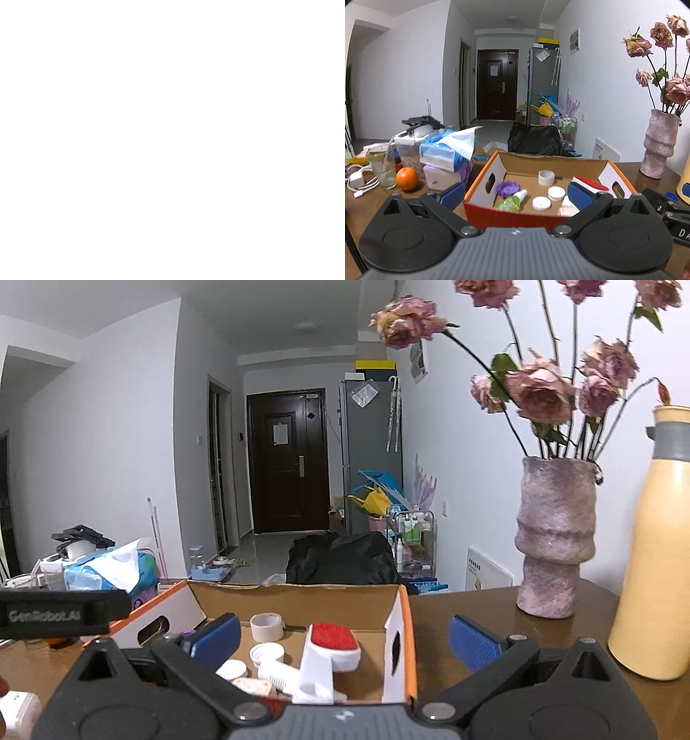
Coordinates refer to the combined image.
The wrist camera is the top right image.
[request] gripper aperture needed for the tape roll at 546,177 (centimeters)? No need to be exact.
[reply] 4 cm.
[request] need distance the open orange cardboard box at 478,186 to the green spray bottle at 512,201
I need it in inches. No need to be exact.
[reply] 3 in.
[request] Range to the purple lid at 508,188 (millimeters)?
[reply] 370 mm.
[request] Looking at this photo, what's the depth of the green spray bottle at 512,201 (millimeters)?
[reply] 308 mm.
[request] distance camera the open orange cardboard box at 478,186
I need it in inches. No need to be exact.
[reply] 11 in.
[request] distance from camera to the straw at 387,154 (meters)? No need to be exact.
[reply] 0.33 m.
